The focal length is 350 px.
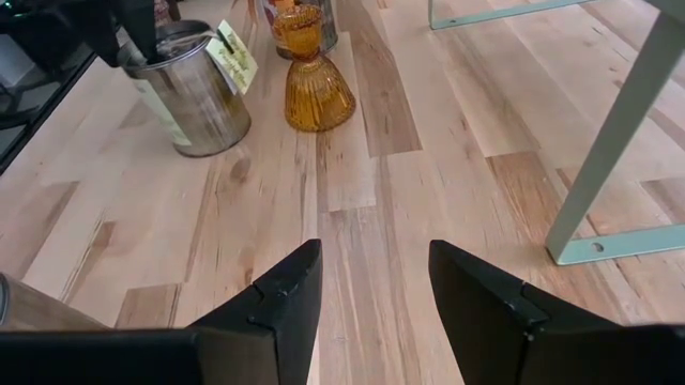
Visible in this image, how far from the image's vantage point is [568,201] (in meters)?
0.18

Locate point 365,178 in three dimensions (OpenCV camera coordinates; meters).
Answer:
(0.012, -0.014, 0.274)

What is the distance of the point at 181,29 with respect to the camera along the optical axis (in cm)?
28.5

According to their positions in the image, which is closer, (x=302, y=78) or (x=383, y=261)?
(x=383, y=261)

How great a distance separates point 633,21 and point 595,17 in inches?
1.36

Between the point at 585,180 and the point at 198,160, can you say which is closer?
the point at 585,180

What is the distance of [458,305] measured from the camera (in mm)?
84

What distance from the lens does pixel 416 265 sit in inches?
8.68

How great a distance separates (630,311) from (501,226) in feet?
0.26

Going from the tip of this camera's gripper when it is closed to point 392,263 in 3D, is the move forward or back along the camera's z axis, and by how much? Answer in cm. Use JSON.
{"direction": "forward", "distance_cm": 11.4}

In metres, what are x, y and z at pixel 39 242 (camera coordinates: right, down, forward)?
(-0.250, 0.038, 0.277)

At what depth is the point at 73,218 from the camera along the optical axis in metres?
0.29

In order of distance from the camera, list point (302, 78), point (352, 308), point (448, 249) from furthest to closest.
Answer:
point (302, 78), point (352, 308), point (448, 249)

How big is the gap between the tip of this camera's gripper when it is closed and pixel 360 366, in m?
0.11

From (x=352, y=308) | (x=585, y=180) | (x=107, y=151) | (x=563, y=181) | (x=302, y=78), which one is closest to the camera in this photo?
(x=585, y=180)

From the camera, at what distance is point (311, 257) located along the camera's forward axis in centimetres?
9.1

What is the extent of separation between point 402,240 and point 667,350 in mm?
197

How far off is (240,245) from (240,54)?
16.5cm

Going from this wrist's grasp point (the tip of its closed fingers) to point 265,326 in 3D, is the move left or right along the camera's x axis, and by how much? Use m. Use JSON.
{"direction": "left", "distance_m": 0.025}

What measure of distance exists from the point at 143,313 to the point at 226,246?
0.215 ft

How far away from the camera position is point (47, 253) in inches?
10.55

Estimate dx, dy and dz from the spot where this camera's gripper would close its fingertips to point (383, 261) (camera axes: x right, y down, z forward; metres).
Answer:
(0.011, 0.024, 0.116)

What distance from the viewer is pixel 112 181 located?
1.027 feet

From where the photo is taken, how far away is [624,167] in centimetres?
24.6

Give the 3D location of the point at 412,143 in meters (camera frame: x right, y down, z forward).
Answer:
(0.052, -0.043, 0.292)

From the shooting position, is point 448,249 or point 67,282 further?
point 67,282

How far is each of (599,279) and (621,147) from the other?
96mm
